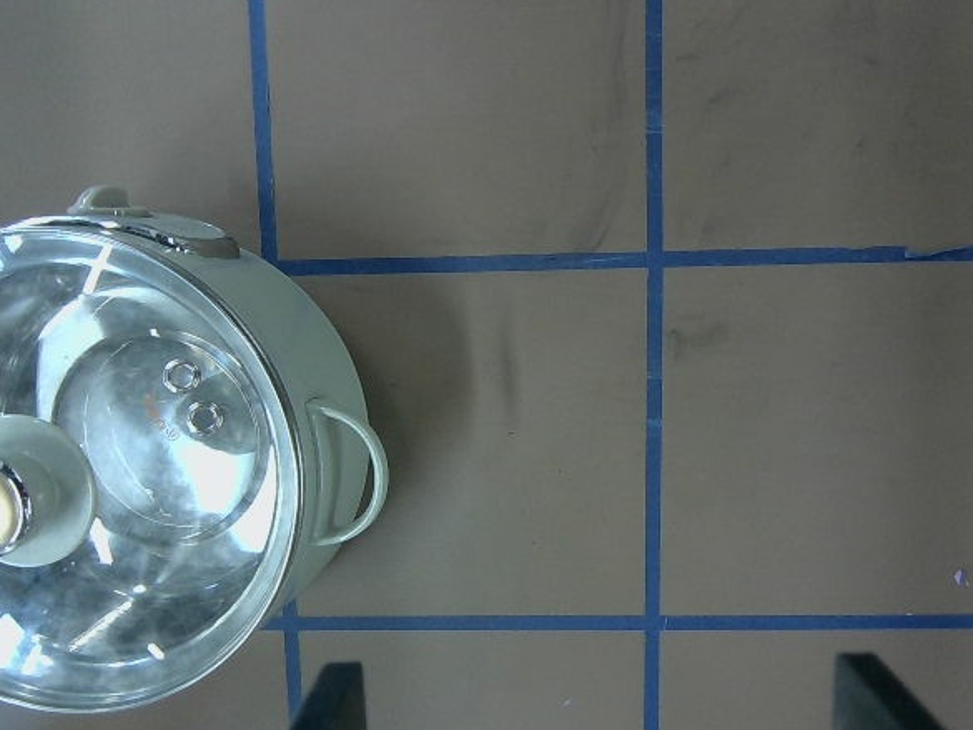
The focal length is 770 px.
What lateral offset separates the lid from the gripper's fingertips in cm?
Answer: 23.8 cm left.
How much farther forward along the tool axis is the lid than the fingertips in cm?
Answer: 28.8 cm.
